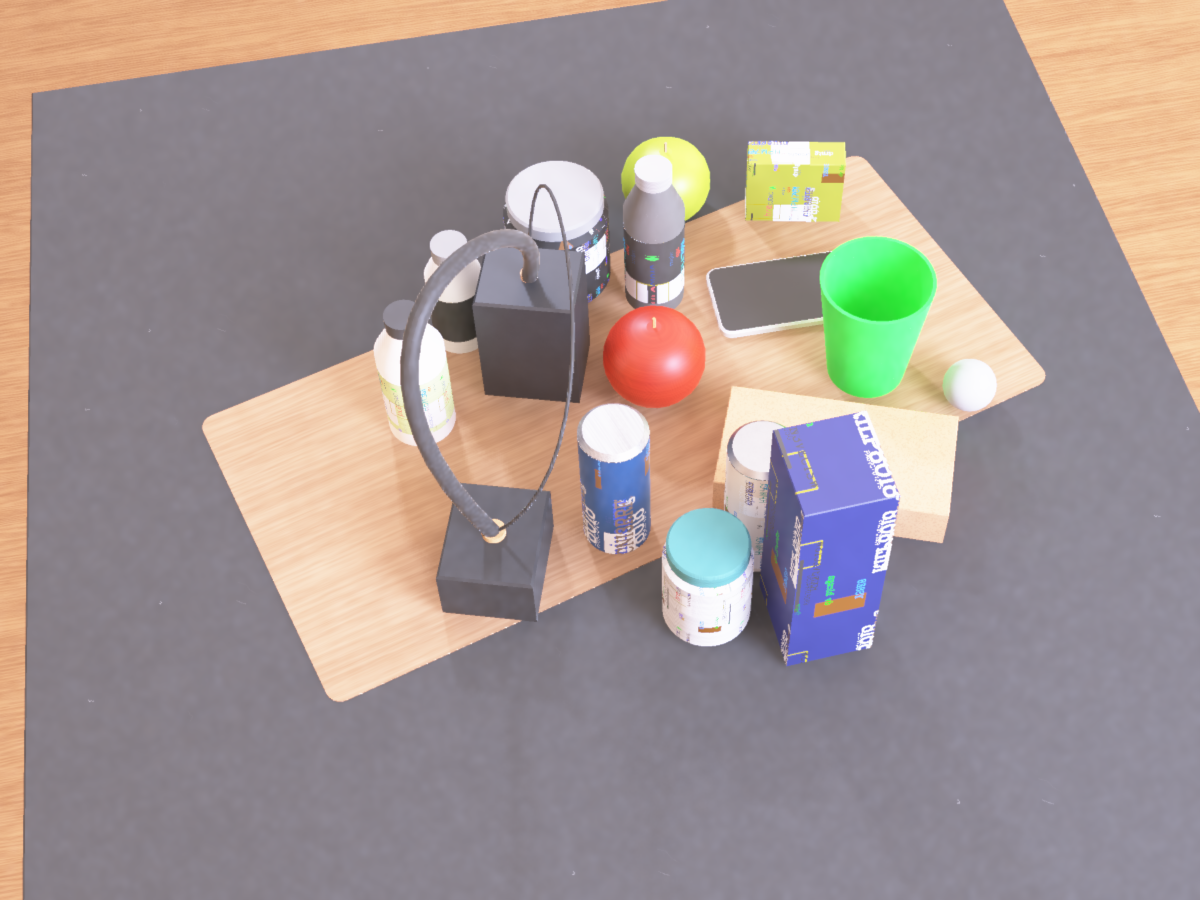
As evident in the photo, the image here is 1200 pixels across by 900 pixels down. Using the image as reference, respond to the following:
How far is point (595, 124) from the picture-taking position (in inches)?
64.73

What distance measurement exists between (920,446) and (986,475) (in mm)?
70

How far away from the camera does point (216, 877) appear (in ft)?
4.020

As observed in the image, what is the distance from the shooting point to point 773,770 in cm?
125.9

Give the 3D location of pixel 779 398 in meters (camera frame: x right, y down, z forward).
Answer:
(0.144, -0.041, 1.401)

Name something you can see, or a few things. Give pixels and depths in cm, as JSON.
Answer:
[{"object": "can", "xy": [615, 477], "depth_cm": 127.6}, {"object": "box", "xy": [794, 181], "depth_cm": 152.2}]

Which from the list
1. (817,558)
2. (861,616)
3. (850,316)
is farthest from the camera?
(850,316)

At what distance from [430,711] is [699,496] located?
277 millimetres

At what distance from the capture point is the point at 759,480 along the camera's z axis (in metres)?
1.248

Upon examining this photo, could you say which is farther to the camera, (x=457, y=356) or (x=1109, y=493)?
(x=457, y=356)

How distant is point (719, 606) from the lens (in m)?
1.266

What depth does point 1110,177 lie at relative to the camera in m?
2.822

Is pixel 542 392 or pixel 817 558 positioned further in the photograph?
pixel 542 392

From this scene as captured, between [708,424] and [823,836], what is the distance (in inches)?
14.40

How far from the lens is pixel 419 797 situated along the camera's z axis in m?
1.255

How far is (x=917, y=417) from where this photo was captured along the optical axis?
4.546ft

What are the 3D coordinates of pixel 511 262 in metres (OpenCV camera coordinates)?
(-0.070, -0.149, 1.387)

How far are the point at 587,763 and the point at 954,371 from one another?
440 millimetres
